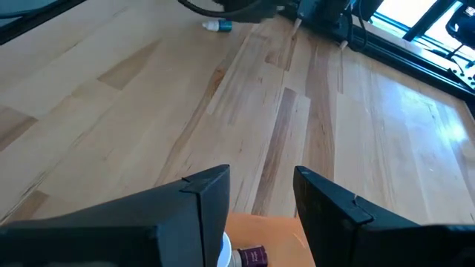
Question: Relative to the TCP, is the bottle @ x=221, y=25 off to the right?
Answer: no

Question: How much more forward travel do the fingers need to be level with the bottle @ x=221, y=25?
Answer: 0.341 meters

